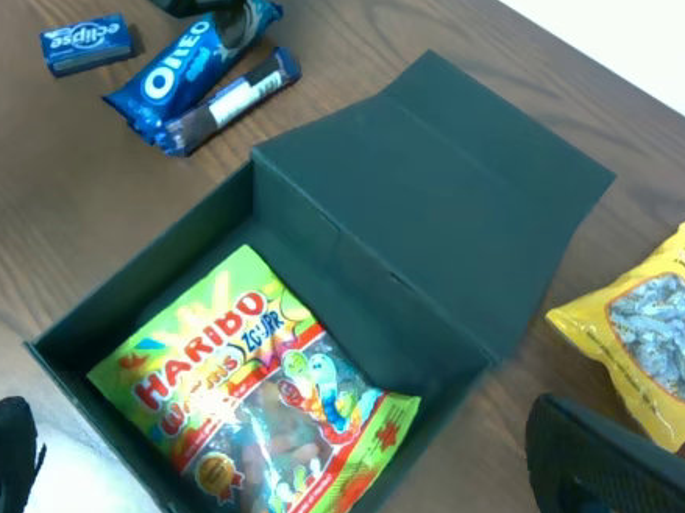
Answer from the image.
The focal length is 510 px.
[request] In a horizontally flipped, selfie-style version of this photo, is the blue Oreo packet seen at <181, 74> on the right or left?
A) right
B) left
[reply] A)
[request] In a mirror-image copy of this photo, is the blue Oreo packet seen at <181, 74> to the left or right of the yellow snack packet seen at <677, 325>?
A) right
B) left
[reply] A)
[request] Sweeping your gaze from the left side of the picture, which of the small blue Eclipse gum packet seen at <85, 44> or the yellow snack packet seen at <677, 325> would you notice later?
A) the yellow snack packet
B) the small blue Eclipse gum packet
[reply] A)
